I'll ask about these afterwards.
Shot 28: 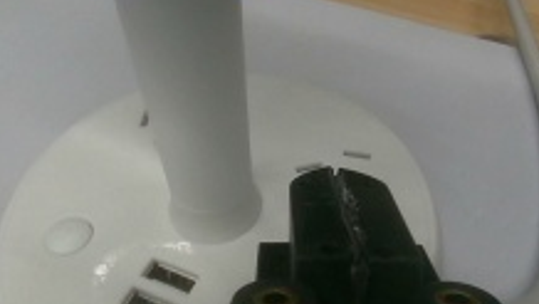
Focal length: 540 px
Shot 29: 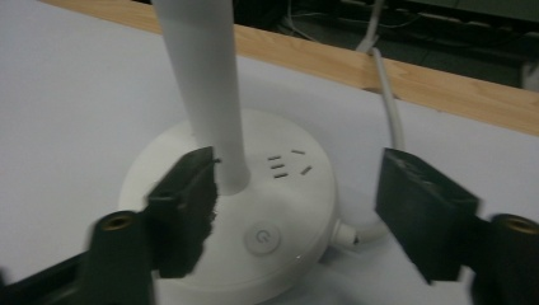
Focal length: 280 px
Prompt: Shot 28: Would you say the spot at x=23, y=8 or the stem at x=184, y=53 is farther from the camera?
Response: The farther one is the spot at x=23, y=8.

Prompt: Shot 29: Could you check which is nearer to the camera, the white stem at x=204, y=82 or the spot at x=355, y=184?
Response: Closer: the white stem at x=204, y=82

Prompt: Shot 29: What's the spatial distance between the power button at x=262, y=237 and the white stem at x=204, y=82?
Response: 0.074 m or so.

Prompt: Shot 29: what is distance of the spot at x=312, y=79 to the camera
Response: 0.257 m or so.

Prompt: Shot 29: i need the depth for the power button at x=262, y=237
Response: The camera is 0.127 m from the power button at x=262, y=237.

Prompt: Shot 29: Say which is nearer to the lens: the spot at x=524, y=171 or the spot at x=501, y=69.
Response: That's the spot at x=524, y=171.

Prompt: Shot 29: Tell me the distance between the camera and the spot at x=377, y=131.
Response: Roughly 0.214 m from the viewpoint.

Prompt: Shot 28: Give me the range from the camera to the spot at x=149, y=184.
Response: 0.148 m or so.

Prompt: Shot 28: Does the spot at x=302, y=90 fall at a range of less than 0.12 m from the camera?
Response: No.

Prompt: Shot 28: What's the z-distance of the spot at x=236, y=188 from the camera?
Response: About 0.127 m.

